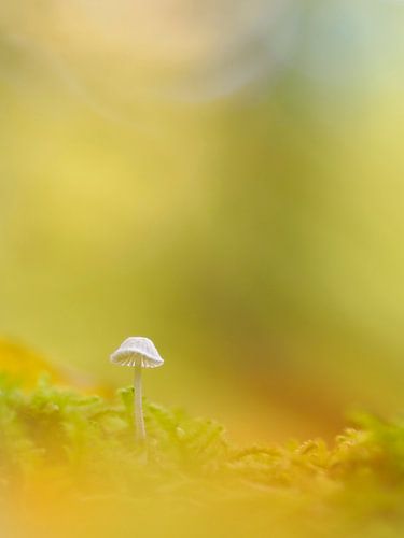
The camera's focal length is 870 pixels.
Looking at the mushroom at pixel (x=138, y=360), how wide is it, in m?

0.008 metres.

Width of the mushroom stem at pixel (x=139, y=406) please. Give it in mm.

1 millimetre.

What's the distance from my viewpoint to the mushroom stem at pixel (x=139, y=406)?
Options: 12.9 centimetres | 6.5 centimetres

12.9 centimetres

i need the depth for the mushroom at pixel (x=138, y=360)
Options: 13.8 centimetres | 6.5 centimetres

13.8 centimetres

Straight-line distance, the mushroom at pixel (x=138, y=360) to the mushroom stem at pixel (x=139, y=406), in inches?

0.4 inches.

